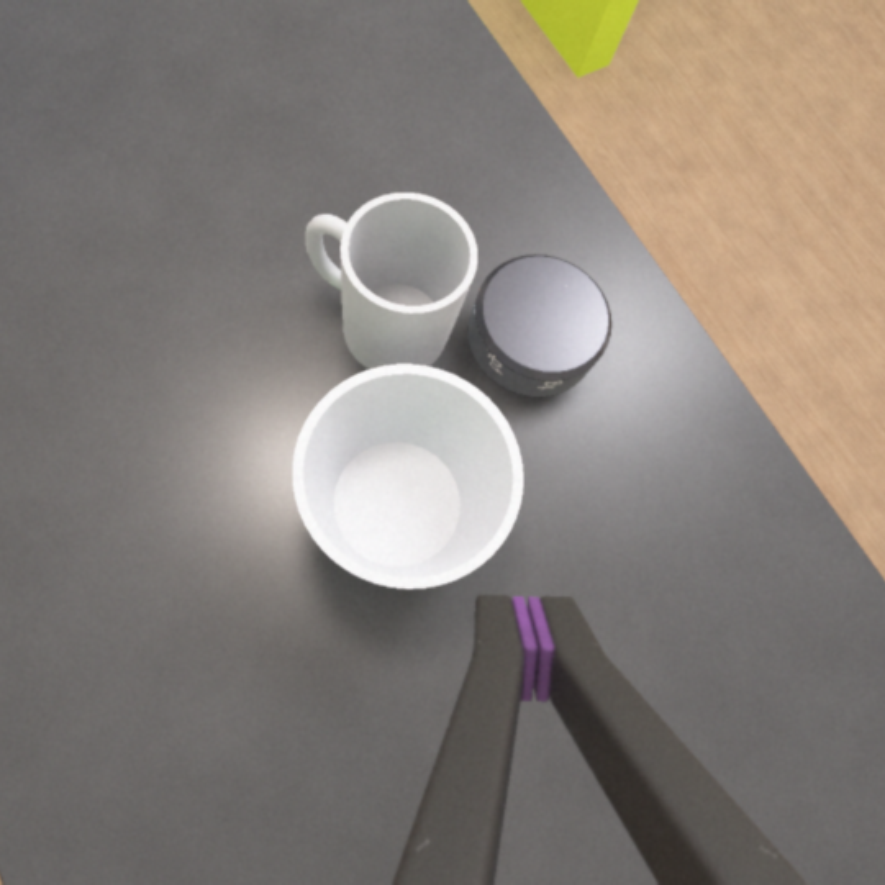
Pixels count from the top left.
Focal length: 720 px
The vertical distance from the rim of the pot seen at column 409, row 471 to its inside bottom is 0.070 m.
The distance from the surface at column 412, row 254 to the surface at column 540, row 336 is 0.091 m.
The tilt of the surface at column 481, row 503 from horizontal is 77 degrees.
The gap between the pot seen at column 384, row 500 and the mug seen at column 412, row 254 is 0.022 m.
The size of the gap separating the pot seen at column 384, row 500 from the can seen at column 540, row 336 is 0.049 m.
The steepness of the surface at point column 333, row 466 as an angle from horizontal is 75 degrees.
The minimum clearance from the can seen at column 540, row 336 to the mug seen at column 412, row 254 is 0.011 m.
